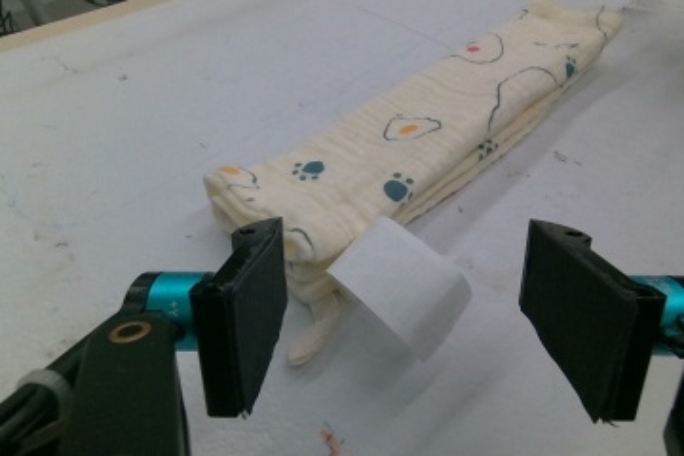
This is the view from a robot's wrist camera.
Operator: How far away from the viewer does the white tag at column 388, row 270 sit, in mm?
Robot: 139 millimeters
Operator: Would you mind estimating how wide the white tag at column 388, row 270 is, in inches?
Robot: 1.1 inches
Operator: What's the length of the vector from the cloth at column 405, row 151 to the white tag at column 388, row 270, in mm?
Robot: 72 millimeters
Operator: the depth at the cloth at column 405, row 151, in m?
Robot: 0.191 meters
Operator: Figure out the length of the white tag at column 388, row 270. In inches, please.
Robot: 1.7 inches
